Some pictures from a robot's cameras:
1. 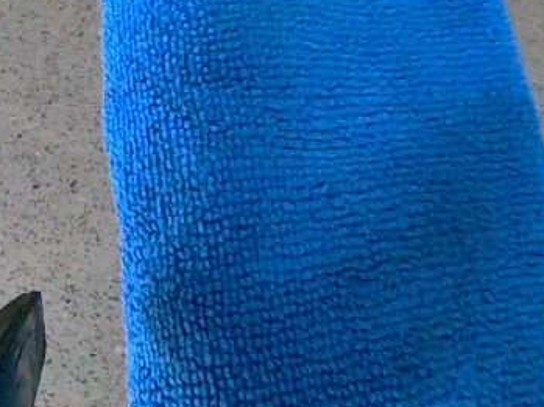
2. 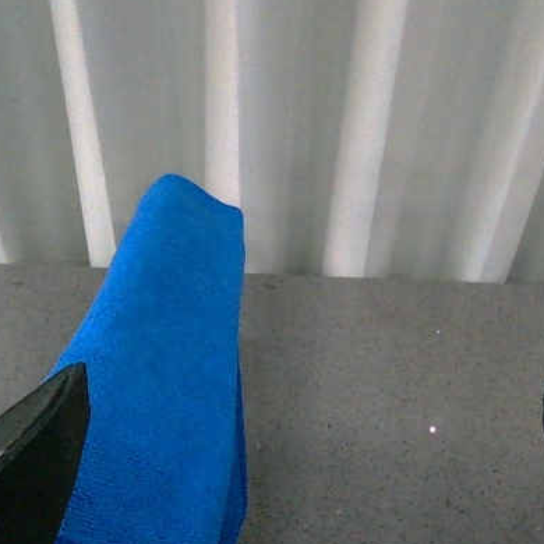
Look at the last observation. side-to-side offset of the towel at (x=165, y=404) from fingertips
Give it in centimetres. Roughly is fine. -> left by 6 cm
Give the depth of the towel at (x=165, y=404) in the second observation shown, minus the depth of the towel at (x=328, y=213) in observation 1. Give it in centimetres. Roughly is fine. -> 18 cm
